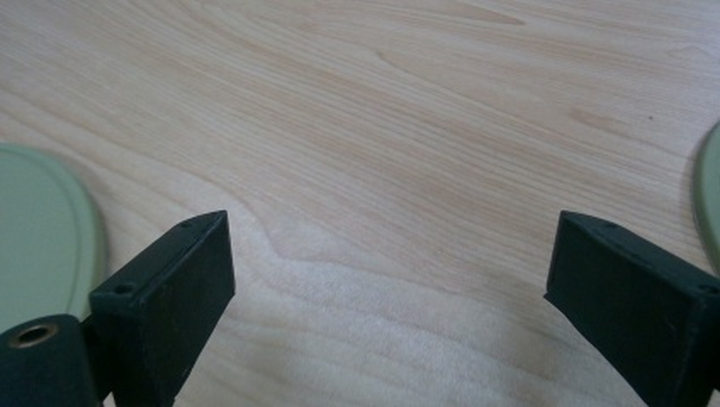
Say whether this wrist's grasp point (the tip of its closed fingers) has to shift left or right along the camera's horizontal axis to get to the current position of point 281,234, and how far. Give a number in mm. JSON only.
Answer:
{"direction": "left", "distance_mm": 36}

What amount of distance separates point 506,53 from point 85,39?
0.225 metres

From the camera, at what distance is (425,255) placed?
0.399 feet

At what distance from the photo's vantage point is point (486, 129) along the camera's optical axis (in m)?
0.148

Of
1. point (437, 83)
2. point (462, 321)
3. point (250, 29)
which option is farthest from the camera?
point (250, 29)

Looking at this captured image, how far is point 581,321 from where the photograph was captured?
0.084m

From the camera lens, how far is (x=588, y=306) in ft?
0.261

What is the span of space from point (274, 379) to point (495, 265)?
75 mm

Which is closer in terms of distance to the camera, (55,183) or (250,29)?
(55,183)

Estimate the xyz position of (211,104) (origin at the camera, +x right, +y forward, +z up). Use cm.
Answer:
(-6.8, 16.9, 4.5)

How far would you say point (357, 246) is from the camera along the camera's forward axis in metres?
0.125

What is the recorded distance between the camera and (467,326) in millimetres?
109

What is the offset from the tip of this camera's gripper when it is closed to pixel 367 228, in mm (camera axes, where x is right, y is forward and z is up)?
(-6, 16, -2)

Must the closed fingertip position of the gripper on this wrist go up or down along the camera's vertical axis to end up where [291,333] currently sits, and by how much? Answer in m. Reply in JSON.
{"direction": "down", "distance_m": 0.033}

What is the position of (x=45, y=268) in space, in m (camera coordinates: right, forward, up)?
(-0.100, 0.117, -0.021)

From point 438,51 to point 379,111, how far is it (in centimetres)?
4.8

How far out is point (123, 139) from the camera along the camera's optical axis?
0.161 metres

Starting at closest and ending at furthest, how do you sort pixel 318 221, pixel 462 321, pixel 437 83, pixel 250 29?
pixel 462 321
pixel 318 221
pixel 437 83
pixel 250 29

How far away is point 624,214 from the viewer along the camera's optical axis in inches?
4.89

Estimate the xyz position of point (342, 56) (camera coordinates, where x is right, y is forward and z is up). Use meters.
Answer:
(-0.008, 0.180, 0.071)

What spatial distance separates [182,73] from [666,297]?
0.659 ft

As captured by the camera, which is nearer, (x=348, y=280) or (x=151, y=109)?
(x=348, y=280)

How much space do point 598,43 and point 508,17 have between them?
44 millimetres

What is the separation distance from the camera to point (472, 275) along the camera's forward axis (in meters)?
0.117

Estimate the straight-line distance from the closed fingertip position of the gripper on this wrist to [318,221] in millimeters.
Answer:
30

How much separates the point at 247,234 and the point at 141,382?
0.073 metres

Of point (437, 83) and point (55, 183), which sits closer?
point (55, 183)
